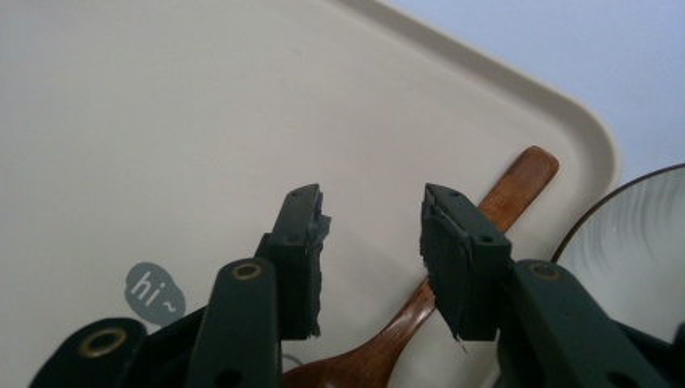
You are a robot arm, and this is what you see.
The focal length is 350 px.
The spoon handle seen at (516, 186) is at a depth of 14.6cm.
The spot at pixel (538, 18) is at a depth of 20.0cm.
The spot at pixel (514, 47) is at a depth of 19.1cm.
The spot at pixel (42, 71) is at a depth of 20.3cm.
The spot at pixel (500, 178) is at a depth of 15.5cm.
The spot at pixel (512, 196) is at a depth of 14.4cm.
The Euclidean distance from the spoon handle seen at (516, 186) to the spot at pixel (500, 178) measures 1.0cm.
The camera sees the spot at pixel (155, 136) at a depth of 17.8cm.
